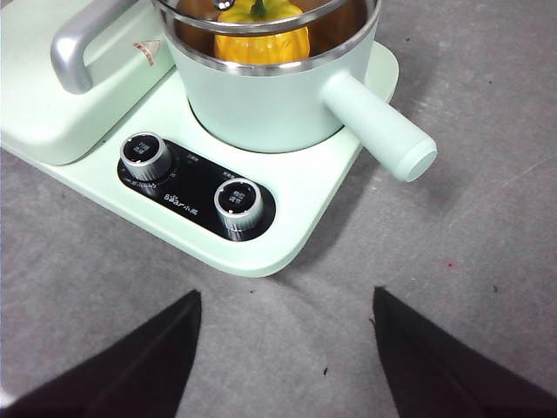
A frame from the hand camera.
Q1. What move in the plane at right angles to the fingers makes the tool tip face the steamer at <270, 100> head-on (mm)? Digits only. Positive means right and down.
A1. [-11, -44]

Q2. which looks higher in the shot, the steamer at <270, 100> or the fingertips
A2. the steamer at <270, 100>

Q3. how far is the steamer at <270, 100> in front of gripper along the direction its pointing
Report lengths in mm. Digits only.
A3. 164

